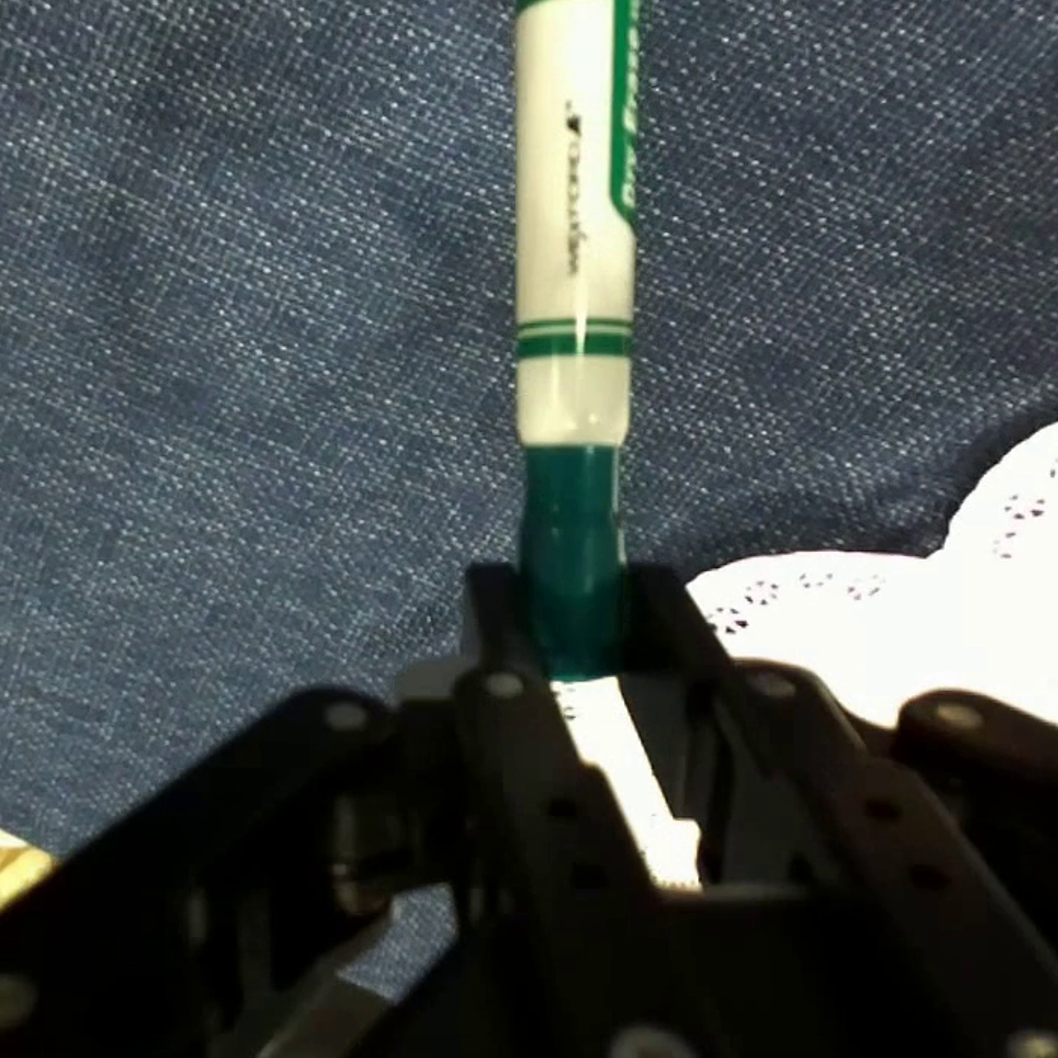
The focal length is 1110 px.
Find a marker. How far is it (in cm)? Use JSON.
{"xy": [576, 27], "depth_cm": 15.0}
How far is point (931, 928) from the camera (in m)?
0.082
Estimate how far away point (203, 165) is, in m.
0.321
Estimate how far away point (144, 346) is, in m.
0.351
